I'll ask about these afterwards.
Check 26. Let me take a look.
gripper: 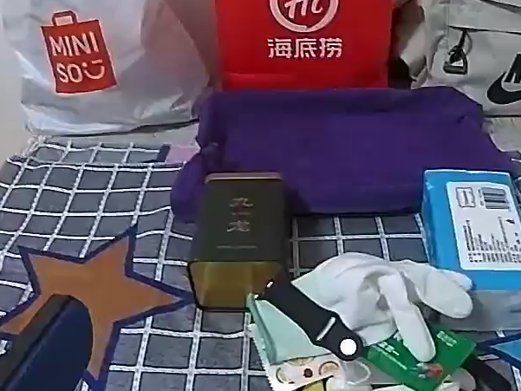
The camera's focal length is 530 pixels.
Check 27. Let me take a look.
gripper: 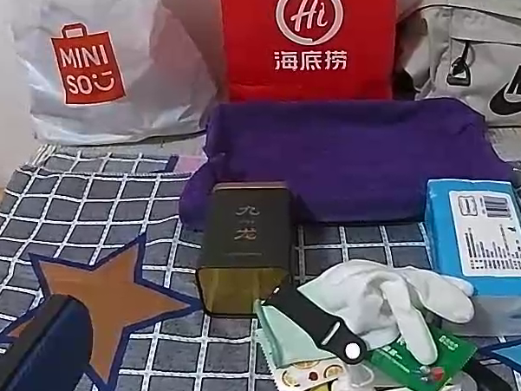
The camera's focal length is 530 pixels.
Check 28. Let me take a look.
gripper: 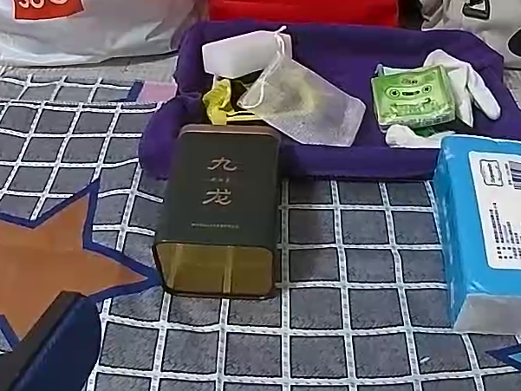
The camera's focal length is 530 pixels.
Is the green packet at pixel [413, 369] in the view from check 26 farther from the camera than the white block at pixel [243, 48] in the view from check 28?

Nope.

